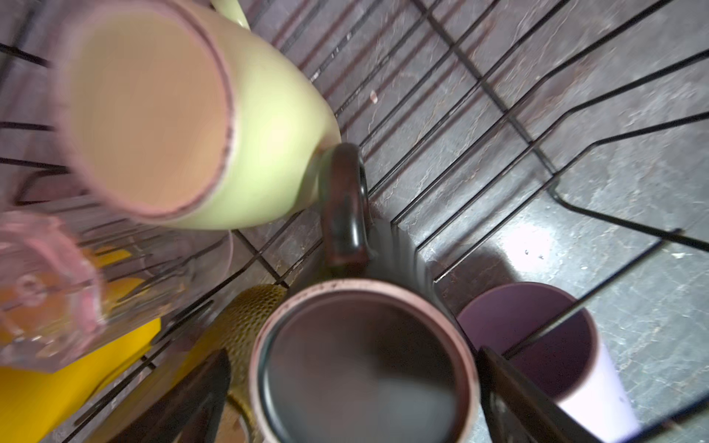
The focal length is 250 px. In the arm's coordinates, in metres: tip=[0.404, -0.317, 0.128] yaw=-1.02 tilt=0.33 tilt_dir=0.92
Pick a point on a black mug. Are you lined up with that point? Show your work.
Black mug: pixel (365, 364)
Going straight down, the gripper lands at: (352, 360)
Offset right in the picture ≈ 0.005 m
Offset up in the picture ≈ 0.005 m
Picture right, in the arm's axes = (cos(yaw), sin(yaw)) = (cos(-1.02), sin(-1.02)) = (0.523, -0.852)
Picture up, in the arm's axes = (-sin(yaw), cos(yaw)) = (0.852, 0.523)
Move = offset right × picture right + offset up × picture up = 0.005 × (0.523, -0.852) + 0.005 × (0.852, 0.523) = (0.007, -0.002) m
Goal = tip + move = (0.404, -0.317) + (0.007, -0.002) = (0.411, -0.319) m
Distance to move = √(0.007² + (-0.002)²) = 0.007 m
Lined up (within 0.02 m)? 0.007 < 0.02, so yes
